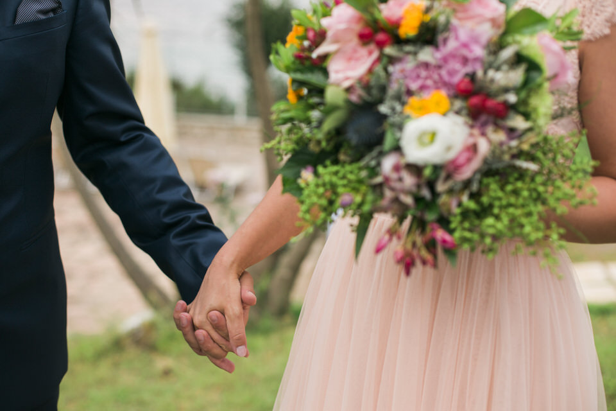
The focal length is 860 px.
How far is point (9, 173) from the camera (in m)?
1.576
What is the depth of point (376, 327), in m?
1.509
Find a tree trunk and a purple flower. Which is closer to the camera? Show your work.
Tree trunk: at (114, 240), depth ≈ 361.7 cm
Purple flower: at (446, 64), depth ≈ 122.8 cm
Comparison: 122.8 < 361.7
Answer: purple flower
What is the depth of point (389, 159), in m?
1.233
